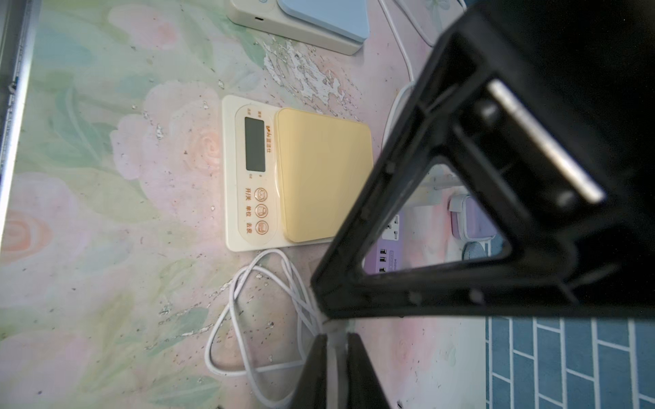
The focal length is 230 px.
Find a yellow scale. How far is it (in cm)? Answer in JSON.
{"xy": [319, 173], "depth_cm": 25.7}
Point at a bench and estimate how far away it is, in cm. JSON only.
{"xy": [88, 212], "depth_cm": 17.0}
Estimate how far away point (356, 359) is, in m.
0.077
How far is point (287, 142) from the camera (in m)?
0.236
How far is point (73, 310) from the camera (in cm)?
16.3
